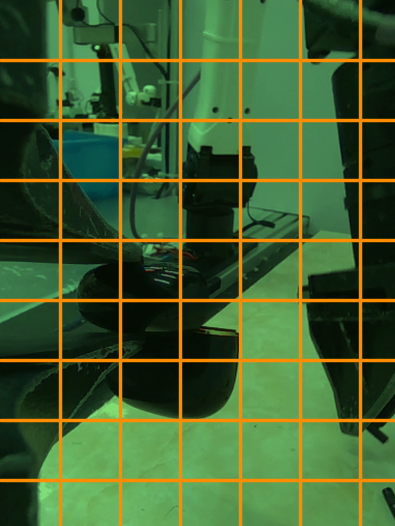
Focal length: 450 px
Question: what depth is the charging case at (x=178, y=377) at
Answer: 5.3 in

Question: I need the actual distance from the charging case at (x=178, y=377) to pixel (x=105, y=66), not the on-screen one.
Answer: 58.3 in

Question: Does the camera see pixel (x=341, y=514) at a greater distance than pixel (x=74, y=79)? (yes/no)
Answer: no

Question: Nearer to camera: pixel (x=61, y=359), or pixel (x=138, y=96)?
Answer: pixel (x=61, y=359)

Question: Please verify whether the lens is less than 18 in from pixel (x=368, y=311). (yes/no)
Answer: yes

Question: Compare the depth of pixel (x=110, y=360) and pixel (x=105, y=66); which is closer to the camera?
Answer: pixel (x=110, y=360)

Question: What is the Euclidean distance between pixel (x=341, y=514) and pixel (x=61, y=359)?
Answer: 8.6 in

